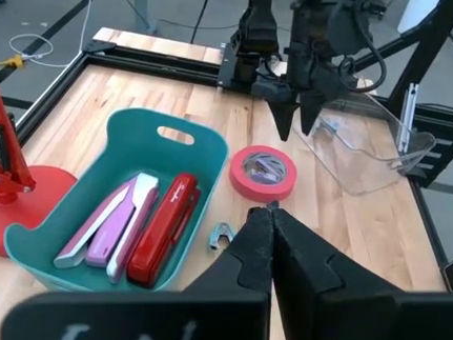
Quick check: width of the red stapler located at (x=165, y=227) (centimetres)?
4.6 cm.

